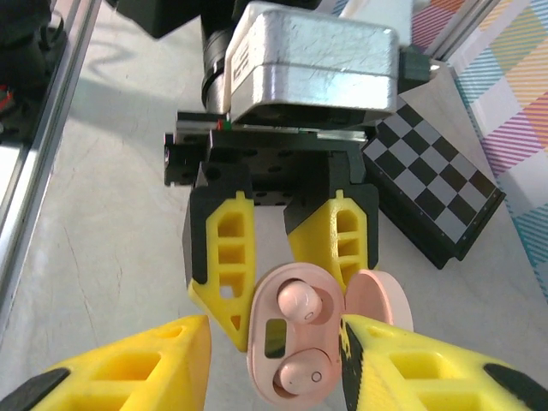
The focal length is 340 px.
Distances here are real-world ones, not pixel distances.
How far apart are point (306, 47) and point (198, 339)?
75 mm

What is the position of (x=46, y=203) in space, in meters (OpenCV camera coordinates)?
(-0.247, -0.004, 0.369)

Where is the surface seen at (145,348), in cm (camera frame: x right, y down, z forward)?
(-2.6, 3.0, 7.1)

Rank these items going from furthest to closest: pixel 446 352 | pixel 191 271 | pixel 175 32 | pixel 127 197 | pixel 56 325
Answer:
pixel 175 32
pixel 127 197
pixel 56 325
pixel 191 271
pixel 446 352

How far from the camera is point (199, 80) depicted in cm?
51.7

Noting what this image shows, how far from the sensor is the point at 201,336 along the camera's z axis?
3.23 inches

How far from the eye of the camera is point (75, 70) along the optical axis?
462mm

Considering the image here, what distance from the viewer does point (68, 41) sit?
48.1 cm

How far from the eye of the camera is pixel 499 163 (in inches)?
24.96

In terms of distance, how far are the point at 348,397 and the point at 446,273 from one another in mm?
463

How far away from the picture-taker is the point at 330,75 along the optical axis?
0.276ft

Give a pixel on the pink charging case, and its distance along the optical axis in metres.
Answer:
[295, 342], 0.132 metres

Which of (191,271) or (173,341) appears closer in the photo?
(173,341)

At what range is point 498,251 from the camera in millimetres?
534

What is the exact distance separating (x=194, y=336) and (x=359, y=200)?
0.099 m

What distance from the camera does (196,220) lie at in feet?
0.419

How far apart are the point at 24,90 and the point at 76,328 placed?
0.981ft

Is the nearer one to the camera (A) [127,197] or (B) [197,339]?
(B) [197,339]
